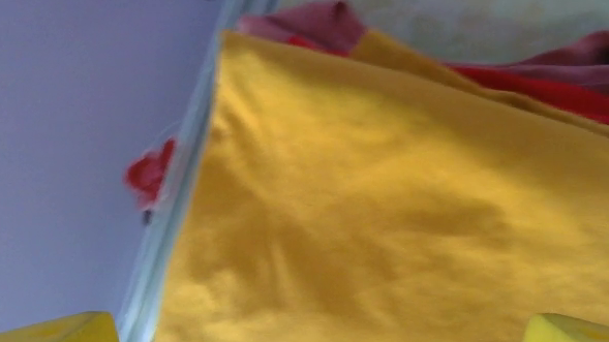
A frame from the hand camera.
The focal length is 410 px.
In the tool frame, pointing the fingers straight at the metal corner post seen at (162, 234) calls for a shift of 141mm left and 147mm down.
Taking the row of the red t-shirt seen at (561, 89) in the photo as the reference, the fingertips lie below it.
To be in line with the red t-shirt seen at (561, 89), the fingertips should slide 122mm right.
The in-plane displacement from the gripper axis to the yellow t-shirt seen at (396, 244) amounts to 36mm right and 45mm down.
